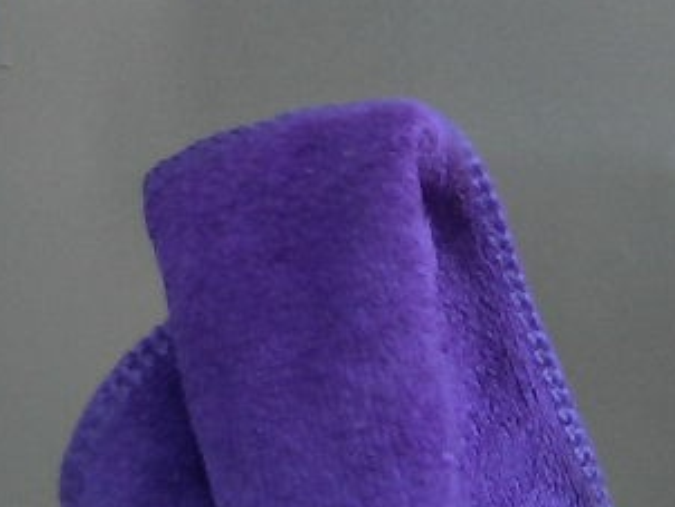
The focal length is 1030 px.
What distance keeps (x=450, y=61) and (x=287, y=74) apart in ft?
0.190

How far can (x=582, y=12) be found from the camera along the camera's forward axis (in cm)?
36.4

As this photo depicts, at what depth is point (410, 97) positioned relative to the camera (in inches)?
14.47

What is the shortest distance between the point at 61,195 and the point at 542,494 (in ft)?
0.791

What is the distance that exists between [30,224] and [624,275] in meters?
0.211

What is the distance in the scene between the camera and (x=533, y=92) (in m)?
0.364

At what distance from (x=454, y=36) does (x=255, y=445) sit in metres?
0.236

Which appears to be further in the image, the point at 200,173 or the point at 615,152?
the point at 615,152

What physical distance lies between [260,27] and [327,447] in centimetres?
24.1

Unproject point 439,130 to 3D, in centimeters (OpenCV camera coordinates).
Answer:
(1.7, -2.1, 17.8)

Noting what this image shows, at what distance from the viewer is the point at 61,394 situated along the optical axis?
1.218 ft

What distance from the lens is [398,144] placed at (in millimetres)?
171

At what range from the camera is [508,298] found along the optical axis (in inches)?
7.42

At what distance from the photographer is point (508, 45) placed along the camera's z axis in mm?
365

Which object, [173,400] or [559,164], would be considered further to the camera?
[559,164]

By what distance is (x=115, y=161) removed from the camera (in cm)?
37.4

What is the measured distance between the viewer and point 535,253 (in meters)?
0.361

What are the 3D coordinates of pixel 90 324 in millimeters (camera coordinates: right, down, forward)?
(-90, 26, 372)

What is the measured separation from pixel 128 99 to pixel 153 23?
3.0 cm

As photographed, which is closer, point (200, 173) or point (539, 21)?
point (200, 173)

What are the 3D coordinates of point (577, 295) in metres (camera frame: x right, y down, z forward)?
(0.080, 0.014, 0.359)
